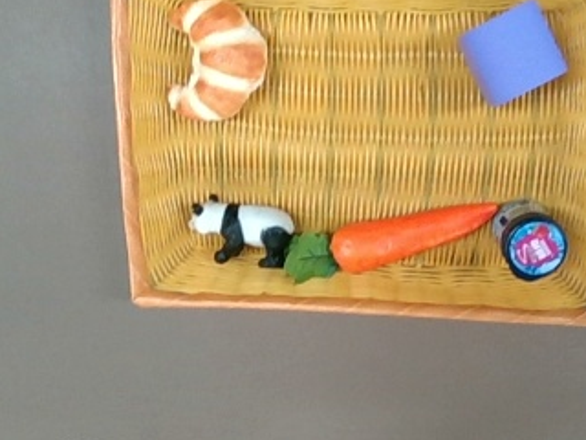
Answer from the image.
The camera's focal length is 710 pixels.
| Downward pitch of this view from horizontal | 77° |
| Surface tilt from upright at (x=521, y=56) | 86° |
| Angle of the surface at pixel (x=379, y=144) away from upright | 89° |
